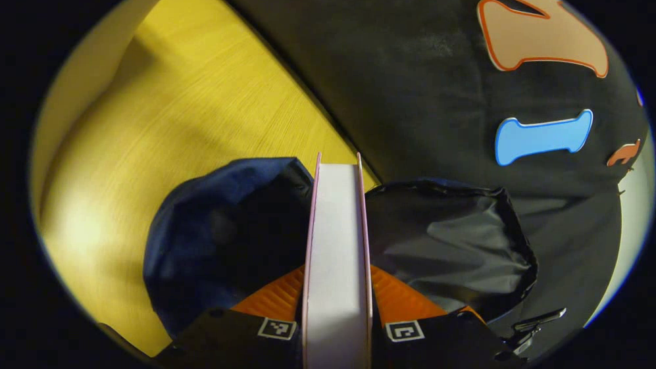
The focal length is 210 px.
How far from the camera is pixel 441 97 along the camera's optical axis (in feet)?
0.90

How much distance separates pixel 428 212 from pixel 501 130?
0.30 metres

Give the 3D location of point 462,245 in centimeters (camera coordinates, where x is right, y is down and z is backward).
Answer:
(12.9, 6.9, -16.6)

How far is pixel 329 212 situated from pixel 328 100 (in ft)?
0.98

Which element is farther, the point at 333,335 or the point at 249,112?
the point at 249,112

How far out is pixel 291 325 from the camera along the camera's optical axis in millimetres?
69

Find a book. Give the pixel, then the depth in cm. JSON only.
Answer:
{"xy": [338, 216], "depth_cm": 13.5}

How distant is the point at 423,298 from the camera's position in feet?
0.29

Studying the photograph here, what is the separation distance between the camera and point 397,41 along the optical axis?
0.671 feet

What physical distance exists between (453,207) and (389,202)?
0.07m

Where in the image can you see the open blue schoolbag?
[216, 229]

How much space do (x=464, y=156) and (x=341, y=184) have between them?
38.6cm

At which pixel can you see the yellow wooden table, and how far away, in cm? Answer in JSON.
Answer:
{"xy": [184, 103], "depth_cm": 19.4}

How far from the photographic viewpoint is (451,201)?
186 mm

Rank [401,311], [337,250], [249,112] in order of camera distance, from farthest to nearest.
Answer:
1. [249,112]
2. [337,250]
3. [401,311]

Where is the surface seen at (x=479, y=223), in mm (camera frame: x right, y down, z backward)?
(150, 46, -167)

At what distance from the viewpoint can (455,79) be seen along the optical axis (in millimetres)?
236

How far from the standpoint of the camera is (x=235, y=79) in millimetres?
264

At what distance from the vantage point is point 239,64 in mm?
262

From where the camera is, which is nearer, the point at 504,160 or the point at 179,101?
the point at 179,101
